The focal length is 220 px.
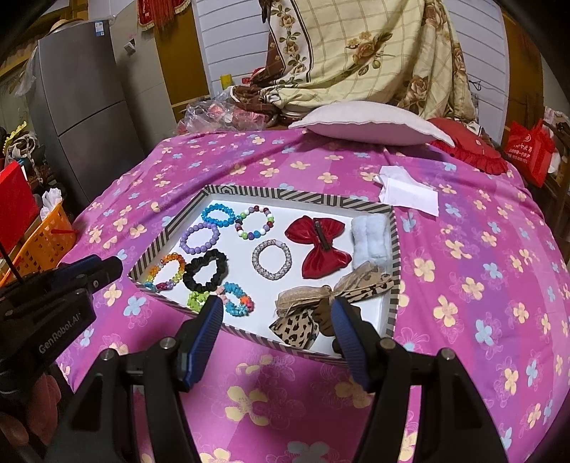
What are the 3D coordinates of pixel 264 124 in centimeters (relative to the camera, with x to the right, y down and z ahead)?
(-4.5, -49.4, 80.6)

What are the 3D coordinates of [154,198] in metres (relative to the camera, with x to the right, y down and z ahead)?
(-0.301, -0.112, 0.477)

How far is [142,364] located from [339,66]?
3.480 ft

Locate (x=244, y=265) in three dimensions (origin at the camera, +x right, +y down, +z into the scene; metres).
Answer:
(-0.041, 0.030, 0.293)

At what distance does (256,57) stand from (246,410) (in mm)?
1355

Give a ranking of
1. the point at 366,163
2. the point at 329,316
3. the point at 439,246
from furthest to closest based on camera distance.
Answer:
the point at 366,163 → the point at 439,246 → the point at 329,316

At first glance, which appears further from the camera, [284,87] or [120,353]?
[284,87]

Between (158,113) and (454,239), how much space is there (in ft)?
6.010

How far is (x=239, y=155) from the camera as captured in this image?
1.895 ft

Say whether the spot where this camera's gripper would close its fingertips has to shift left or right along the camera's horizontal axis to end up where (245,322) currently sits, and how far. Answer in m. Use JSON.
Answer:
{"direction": "left", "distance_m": 0.034}

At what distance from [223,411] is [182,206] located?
0.387 metres

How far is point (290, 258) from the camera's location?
0.947 ft

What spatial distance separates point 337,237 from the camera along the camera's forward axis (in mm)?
306

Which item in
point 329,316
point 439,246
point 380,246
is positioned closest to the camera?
point 329,316

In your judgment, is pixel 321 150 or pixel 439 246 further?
pixel 321 150

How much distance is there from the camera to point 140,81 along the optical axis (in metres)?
1.079

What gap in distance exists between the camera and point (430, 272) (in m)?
0.235

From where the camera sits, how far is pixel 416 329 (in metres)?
0.193

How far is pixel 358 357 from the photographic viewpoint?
74mm

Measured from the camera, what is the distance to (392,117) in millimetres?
410

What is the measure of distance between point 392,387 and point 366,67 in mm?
1033

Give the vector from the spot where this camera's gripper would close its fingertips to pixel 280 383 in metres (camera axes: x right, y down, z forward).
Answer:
(0.005, 0.101, 0.054)

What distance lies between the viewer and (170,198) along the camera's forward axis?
0.427m

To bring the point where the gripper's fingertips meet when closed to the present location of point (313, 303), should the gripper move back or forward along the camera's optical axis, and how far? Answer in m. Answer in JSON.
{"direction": "forward", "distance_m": 0.087}

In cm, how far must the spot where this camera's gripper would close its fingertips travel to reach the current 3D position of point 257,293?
13.5

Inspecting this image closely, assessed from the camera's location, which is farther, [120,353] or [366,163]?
[366,163]

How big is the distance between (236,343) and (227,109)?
97.8cm
